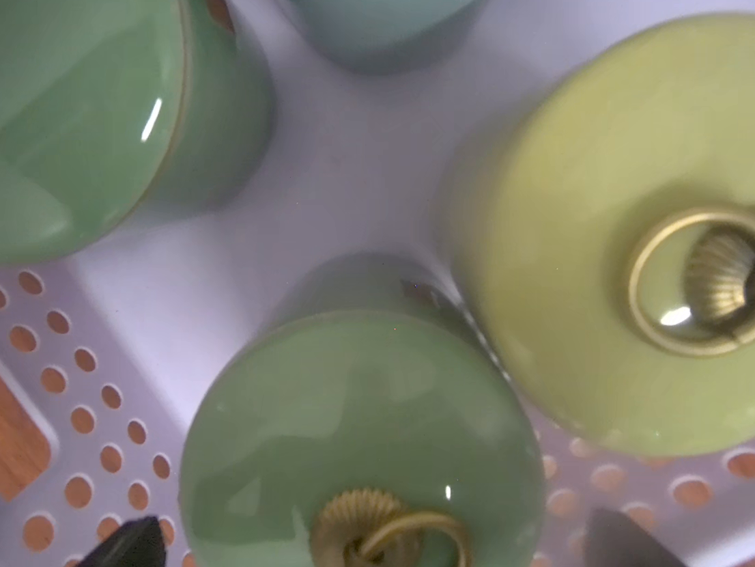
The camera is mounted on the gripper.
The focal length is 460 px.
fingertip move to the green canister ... left 0.004 m, up 0.015 m, forward 0.002 m
